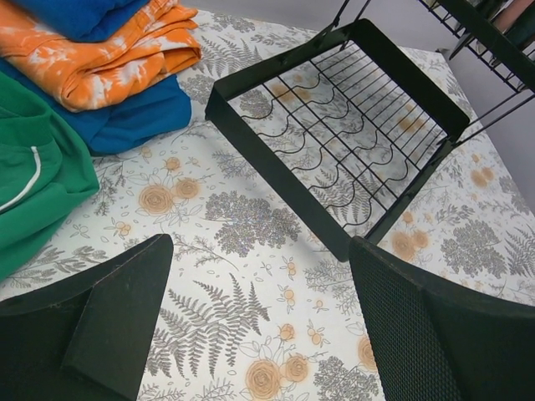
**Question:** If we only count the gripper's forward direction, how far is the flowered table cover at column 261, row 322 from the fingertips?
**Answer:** 5.4 cm

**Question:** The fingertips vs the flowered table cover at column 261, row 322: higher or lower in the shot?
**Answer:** higher

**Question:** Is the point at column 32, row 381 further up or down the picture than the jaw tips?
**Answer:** down

